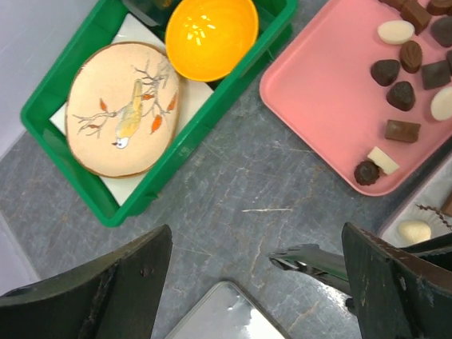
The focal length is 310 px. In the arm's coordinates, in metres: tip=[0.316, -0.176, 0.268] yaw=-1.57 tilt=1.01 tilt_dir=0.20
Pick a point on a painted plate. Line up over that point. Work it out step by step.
Painted plate: at (120, 107)
Spot straight below the gripper: (320, 226)
Error right in the picture: about -0.281 m
Error up in the picture: about 0.175 m
Picture right, in the arm's axes = (cos(yaw), sin(yaw)) = (cos(-1.57), sin(-1.57)) = (0.001, -1.000)
Picture up, in the arm's axes = (-sin(yaw), cos(yaw)) = (1.000, 0.001)
Move = error right * picture right + error up * picture up = -0.281 * (0.001, -1.000) + 0.175 * (1.000, 0.001) = (0.175, 0.281) m
Goal = tip + move = (0.316, -0.176) + (0.175, 0.281) = (0.491, 0.105) m
Length of the move = sqrt(0.175^2 + 0.281^2) = 0.331 m
Lined up already (within 0.02 m)? 0.331 >= 0.02, so no
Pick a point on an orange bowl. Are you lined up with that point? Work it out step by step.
Orange bowl: at (212, 35)
Spot straight below the gripper: (320, 226)
Error right in the picture: about -0.130 m
Error up in the picture: about 0.253 m
Picture right, in the arm's axes = (cos(yaw), sin(yaw)) = (cos(-1.57), sin(-1.57)) = (0.001, -1.000)
Picture up, in the arm's axes = (-sin(yaw), cos(yaw)) = (1.000, 0.001)
Move = error right * picture right + error up * picture up = -0.130 * (0.001, -1.000) + 0.253 * (1.000, 0.001) = (0.253, 0.130) m
Goal = tip + move = (0.316, -0.176) + (0.253, 0.130) = (0.569, -0.046) m
Length of the move = sqrt(0.253^2 + 0.130^2) = 0.284 m
Lined up (within 0.02 m)? 0.284 >= 0.02, so no
